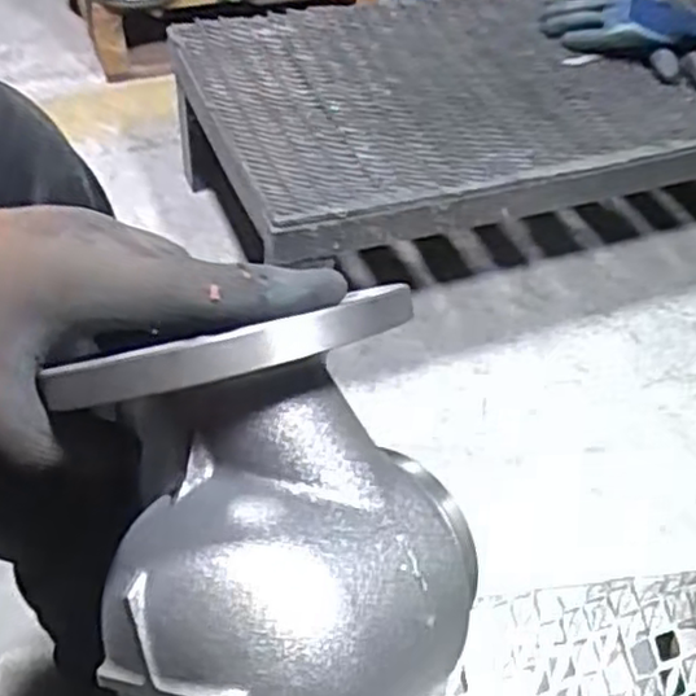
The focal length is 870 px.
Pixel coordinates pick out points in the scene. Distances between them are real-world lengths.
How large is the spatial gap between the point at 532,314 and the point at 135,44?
0.716 m

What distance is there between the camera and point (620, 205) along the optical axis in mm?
1150

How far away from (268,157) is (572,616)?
1.803ft

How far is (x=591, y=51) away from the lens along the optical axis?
105.5 cm

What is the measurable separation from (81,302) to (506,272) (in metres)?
0.808

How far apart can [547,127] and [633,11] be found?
24.3cm

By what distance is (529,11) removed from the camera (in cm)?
107.3

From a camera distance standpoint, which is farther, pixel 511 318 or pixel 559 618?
pixel 511 318

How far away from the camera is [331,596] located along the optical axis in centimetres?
32.3

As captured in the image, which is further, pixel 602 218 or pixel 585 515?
pixel 602 218

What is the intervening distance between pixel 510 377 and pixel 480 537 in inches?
7.71

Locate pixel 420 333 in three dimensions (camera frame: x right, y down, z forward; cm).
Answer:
(8.5, -1.6, 101.6)

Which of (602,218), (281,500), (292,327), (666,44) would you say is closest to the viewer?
(292,327)

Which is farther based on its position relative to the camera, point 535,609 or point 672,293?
point 672,293

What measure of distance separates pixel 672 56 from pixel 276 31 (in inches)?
18.29

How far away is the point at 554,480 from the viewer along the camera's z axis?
85.1cm

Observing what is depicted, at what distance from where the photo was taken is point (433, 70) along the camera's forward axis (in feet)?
3.245

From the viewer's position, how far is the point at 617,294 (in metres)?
1.048

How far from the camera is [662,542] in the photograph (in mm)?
821

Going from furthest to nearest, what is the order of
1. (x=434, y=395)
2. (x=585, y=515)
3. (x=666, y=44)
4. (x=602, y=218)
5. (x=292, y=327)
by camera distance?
(x=602, y=218) > (x=666, y=44) > (x=434, y=395) > (x=585, y=515) > (x=292, y=327)

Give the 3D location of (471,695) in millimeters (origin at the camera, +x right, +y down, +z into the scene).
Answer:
(75, 212, 517)

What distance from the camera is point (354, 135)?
0.905 metres

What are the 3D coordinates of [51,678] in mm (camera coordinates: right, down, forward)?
(-243, 271, 715)
